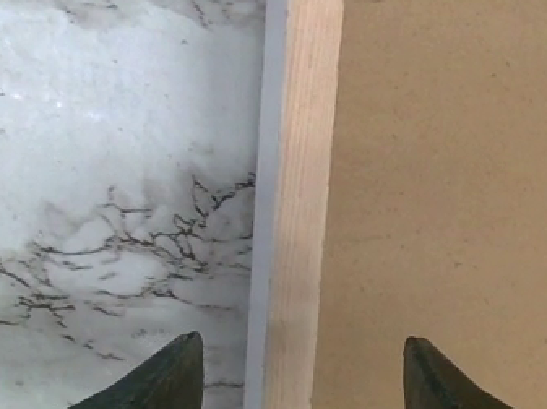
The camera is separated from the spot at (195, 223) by 7.9 inches.
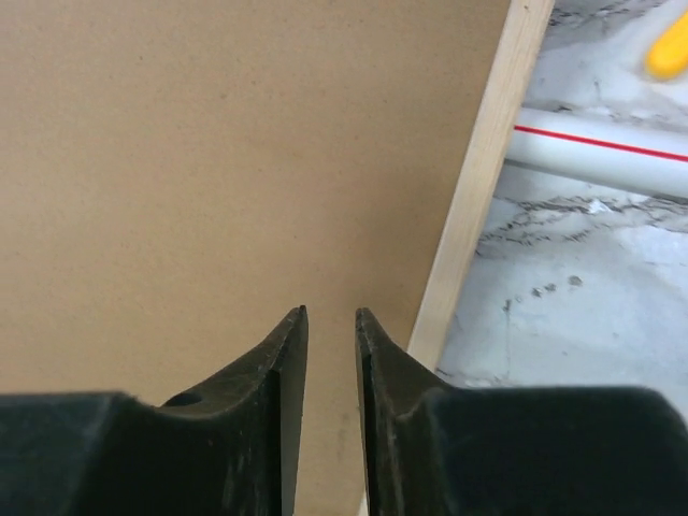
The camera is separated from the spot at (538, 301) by 8.6 inches.
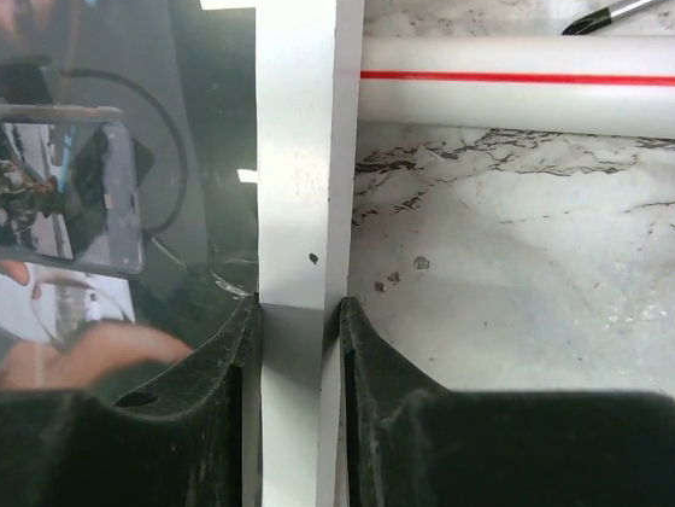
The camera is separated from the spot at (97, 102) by 6.9 inches.
